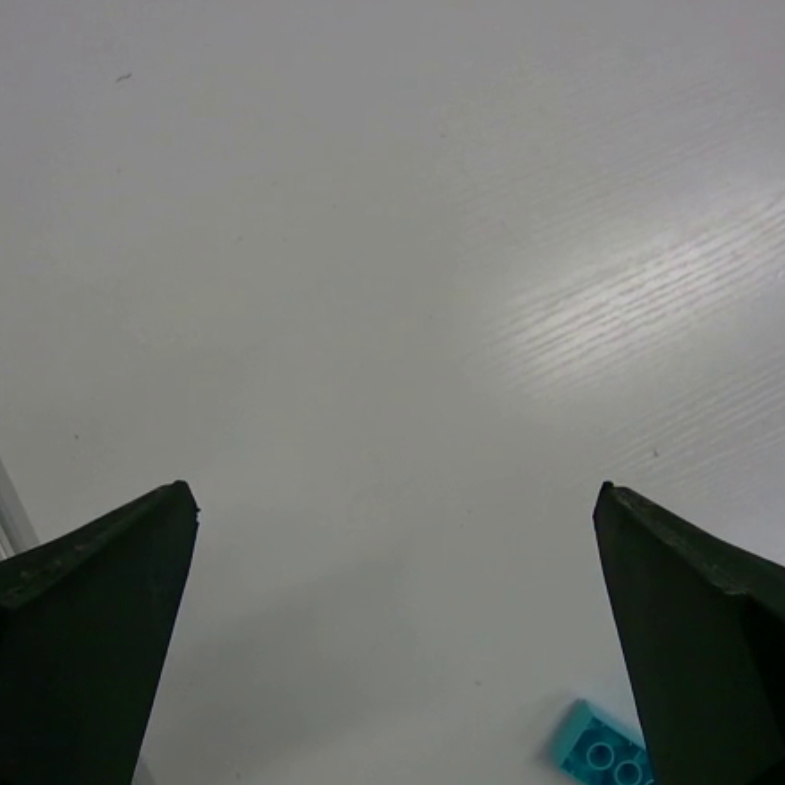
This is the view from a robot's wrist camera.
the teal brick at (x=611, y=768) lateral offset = 9.7 centimetres right
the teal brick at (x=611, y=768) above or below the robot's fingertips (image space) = below
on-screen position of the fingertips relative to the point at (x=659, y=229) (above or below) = below
